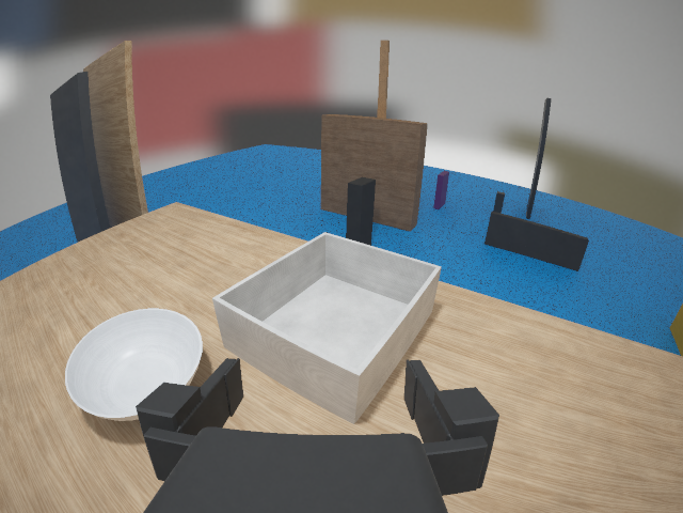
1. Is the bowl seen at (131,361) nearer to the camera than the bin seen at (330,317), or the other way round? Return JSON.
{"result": "bowl"}
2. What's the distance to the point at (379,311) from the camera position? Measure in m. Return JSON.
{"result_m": 0.490}
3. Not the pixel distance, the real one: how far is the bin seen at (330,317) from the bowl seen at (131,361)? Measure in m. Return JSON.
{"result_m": 0.290}
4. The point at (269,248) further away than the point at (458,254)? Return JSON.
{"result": false}
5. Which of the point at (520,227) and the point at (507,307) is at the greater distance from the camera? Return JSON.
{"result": "point at (520,227)"}
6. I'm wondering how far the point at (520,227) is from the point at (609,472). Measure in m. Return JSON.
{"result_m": 2.177}
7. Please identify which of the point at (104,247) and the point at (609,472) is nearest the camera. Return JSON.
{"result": "point at (609,472)"}
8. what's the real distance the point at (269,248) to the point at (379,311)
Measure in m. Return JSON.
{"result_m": 0.293}
